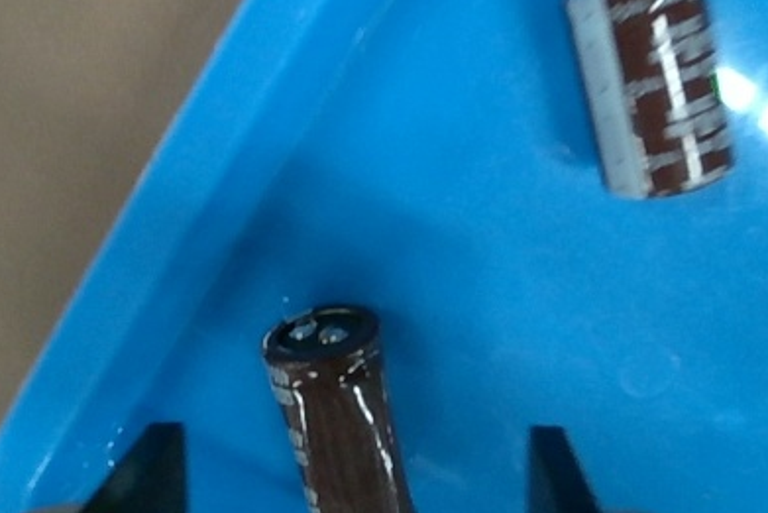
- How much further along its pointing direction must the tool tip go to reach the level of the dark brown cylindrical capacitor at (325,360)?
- 1.2 centimetres.
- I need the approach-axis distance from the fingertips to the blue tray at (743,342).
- 4.1 centimetres.
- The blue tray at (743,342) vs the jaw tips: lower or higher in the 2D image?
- Higher.
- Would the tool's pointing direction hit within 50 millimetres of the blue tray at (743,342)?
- Nope.
